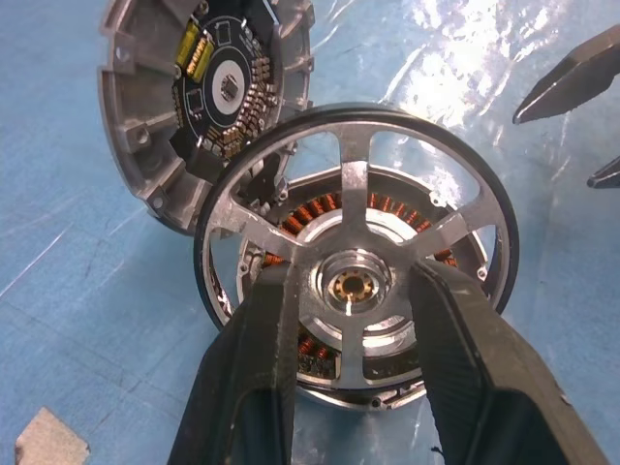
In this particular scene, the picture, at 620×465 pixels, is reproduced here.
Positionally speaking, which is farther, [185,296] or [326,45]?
[326,45]

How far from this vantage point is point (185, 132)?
0.105 m

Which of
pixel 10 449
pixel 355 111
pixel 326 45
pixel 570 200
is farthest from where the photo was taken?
pixel 326 45

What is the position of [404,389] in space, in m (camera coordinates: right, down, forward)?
(0.027, 0.045, 0.110)

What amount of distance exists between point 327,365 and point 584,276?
0.154 meters

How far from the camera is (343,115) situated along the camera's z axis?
0.269 feet

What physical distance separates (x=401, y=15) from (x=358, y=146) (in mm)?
245

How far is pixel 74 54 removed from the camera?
0.733 feet

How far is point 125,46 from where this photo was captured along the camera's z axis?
0.080m

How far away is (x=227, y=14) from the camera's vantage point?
4.27 inches

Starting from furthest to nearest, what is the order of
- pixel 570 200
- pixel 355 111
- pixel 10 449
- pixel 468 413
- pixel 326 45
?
pixel 326 45 > pixel 570 200 > pixel 10 449 > pixel 355 111 > pixel 468 413

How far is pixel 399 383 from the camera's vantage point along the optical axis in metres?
0.106

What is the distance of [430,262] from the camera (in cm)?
8.9

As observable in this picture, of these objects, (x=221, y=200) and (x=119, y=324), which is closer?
(x=221, y=200)

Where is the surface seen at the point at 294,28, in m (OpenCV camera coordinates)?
(-0.007, -0.074, 0.134)

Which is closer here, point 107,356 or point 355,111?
point 355,111

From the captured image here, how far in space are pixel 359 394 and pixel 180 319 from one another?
0.083 metres

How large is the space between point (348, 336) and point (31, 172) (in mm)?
176

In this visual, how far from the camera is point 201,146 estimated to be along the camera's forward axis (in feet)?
0.368

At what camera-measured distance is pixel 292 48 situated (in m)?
0.137

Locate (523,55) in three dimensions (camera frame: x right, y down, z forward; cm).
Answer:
(15.0, -12.9, 26.7)

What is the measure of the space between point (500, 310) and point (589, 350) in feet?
0.354

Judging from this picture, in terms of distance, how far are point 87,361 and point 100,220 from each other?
0.064 metres
